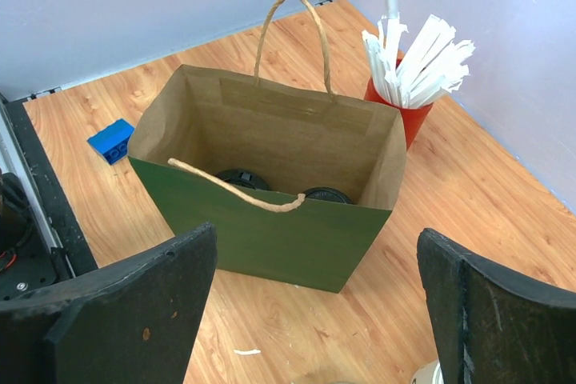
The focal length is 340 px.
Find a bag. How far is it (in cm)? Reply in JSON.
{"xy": [226, 120], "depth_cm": 37.2}
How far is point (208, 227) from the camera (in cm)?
14.0
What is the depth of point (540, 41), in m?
0.545
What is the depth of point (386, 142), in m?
0.353
